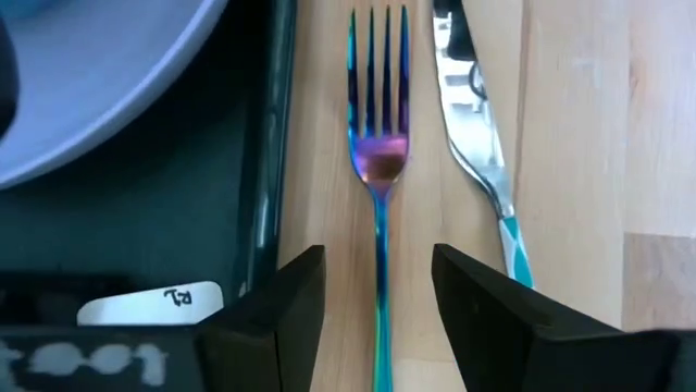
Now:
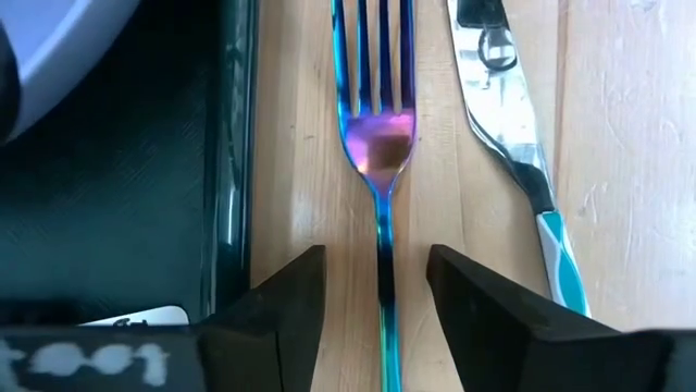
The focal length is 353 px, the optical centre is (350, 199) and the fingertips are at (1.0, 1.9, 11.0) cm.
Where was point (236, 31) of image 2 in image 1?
[277, 63]
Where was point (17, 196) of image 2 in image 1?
[93, 190]
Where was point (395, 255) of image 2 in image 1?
[389, 248]
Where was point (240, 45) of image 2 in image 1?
[280, 75]
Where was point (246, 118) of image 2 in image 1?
[281, 138]
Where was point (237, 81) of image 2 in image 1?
[275, 103]
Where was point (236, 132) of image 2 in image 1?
[272, 149]
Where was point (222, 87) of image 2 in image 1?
[264, 110]
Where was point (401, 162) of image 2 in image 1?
[396, 175]
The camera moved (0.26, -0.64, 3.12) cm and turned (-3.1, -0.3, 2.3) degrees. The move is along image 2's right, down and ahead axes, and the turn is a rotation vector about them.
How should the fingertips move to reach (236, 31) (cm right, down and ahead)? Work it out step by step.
Match in image 1: (277, 63)
Lens distortion: small
With the camera's turn undone = (277, 63) rotated by (3.1, 0.3, -2.3) degrees = (271, 44)
Shift in x = 271 − 236 = 35 px
Pixels from centre = 271 − 350 = -79 px
Depth = (focal length × move right − pixels from centre × move ahead) ÷ shift = (353 × 0.26 − (-79) × 3.12) ÷ 35 = (91.78 − (-246.48)) ÷ 35 = 338.26 ÷ 35 = 9.7 cm
Right of the camera = (x − centre x) × depth ÷ focal length = (236 − 350) × 9.7 ÷ 353 = -3.1 cm
Down from the camera = (y − centre y) × depth ÷ focal length = (31 − 199) × 9.7 ÷ 353 = -4.6 cm
Offset = (right, down, depth) − fingertips = (-3.1, -4.6, 9.7) − (1.0, 1.9, 11.0) = (-4.1, -6.5, -1.3) cm
Is that point where the fingertips would close? no
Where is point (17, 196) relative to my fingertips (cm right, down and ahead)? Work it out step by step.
Match in image 1: (93, 190)
Lens distortion: small
With the camera's turn undone = (93, 190) rotated by (3.1, 0.3, -2.3) degrees = (95, 181)
Shift in x = 95 − 17 = 78 px
Pixels from centre = 95 − 350 = -255 px
Depth = (focal length × move right − pixels from centre × move ahead) ÷ shift = (353 × 0.26 − (-255) × 3.12) ÷ 78 = (91.78 − (-795.6)) ÷ 78 = 887.38 ÷ 78 = 11.4 cm
Right of the camera = (x − centre x) × depth ÷ focal length = (17 − 350) × 11.4 ÷ 353 = -10.8 cm
Down from the camera = (y − centre y) × depth ÷ focal length = (196 − 199) × 11.4 ÷ 353 = -0.1 cm
Offset = (right, down, depth) − fingertips = (-10.8, -0.1, 11.4) − (1.0, 1.9, 11.0) = (-11.8, -2.0, 0.4) cm
Is that point where the fingertips would close? no
